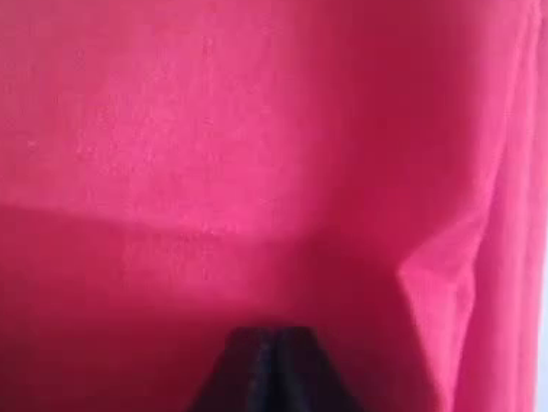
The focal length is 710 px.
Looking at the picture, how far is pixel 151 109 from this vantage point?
117mm

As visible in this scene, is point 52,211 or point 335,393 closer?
point 335,393

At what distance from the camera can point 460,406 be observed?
0.401 feet

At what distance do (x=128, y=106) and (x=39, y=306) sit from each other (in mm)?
36

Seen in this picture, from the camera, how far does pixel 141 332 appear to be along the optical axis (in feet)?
0.393

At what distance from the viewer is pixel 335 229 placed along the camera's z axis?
0.390 feet

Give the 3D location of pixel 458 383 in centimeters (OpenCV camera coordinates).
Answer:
(3.1, 3.0, 12.2)

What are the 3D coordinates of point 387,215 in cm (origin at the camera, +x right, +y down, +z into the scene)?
(1.9, 0.2, 11.7)

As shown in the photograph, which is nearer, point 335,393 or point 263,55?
point 335,393

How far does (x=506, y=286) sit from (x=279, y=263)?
0.038 m

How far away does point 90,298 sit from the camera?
119mm

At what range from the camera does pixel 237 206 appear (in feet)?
0.389

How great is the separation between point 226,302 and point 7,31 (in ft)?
0.186

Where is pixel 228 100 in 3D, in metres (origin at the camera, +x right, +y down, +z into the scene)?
(-0.008, -0.017, 0.117)

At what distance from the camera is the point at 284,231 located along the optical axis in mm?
119

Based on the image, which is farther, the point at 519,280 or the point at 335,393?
the point at 519,280

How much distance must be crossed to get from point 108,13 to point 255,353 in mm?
59

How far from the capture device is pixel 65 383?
0.394 ft

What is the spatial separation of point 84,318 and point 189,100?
0.040 meters

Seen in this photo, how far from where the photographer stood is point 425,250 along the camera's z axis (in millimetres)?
116
